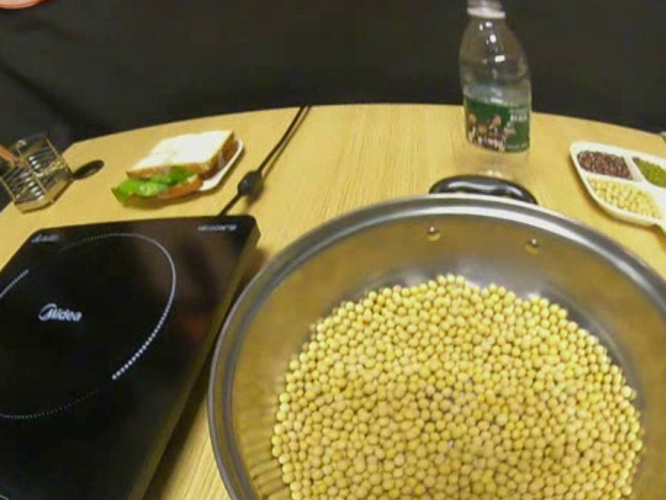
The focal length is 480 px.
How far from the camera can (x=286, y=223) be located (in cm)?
43.2

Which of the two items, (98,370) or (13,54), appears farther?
(13,54)

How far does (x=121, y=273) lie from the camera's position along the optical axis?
32.9 cm

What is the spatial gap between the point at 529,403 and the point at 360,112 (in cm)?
53.7

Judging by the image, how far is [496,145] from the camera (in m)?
0.38

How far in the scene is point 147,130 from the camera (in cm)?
76.9

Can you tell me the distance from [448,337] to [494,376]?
0.04m

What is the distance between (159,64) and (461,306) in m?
0.70

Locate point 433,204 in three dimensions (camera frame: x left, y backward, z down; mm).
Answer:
(-63, -286, -34)

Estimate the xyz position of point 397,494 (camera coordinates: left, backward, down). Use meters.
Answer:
(-0.037, -0.194, 0.128)

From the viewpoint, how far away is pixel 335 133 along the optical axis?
60.1 cm

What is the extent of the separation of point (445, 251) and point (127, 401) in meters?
0.22

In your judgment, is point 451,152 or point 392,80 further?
point 392,80

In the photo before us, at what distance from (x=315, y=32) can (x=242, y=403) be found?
658mm

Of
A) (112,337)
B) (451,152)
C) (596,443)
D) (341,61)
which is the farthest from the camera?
(341,61)

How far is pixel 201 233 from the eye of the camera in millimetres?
353

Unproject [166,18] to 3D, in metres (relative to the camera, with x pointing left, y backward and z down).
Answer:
(0.223, -0.645, -0.447)

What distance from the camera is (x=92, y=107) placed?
78.6cm

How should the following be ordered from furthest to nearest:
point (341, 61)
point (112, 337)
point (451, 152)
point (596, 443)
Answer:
point (341, 61), point (451, 152), point (112, 337), point (596, 443)

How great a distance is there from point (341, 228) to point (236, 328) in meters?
0.10

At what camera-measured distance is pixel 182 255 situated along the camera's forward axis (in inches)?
13.17

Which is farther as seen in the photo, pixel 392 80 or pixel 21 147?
pixel 392 80

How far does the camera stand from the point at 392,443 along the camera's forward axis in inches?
8.65
